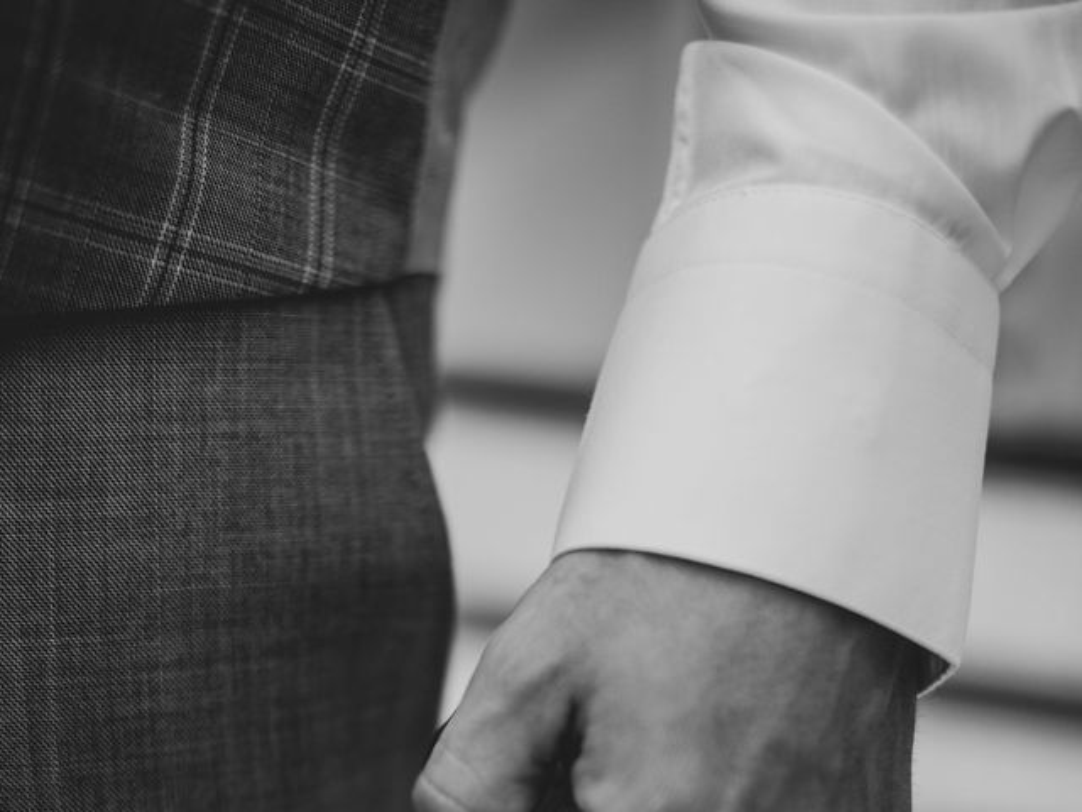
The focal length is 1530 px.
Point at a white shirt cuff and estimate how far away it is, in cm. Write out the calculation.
Position in the image: (798, 406)
Edge pixels: (680, 213), (957, 660)
Apparent size = √((957 - 680)² + (660 - 213)²) = 526 px
Physical size ≈ 11.3 cm
Depth = focal length · physical size / apparent size = 1530 · 11.3 / 526 = 32.9 cm
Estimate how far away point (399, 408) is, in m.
0.392
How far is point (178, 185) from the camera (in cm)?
34.2
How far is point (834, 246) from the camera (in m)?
0.331
